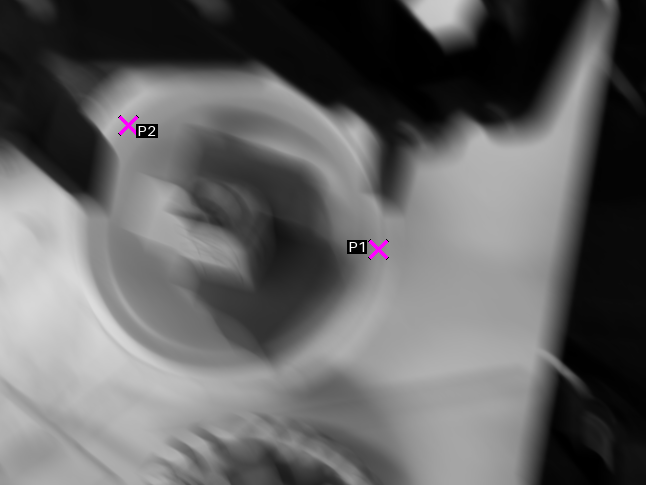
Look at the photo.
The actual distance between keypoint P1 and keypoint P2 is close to thirteen centimetres.
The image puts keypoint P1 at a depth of twenty-one centimetres.
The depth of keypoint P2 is twenty-four centimetres.
